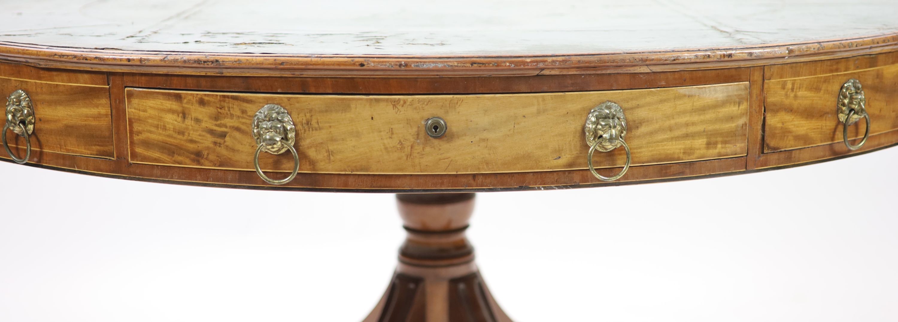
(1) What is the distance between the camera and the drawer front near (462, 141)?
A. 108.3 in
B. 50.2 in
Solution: B. 50.2 in
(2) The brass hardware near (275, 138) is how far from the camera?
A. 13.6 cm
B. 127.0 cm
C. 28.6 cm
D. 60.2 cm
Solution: B. 127.0 cm
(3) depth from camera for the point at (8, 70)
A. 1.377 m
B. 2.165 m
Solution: A. 1.377 m
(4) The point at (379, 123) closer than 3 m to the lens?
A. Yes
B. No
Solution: A. Yes
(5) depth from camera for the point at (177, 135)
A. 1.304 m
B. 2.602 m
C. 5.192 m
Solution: A. 1.304 m
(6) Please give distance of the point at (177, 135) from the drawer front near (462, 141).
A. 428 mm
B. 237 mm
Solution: B. 237 mm
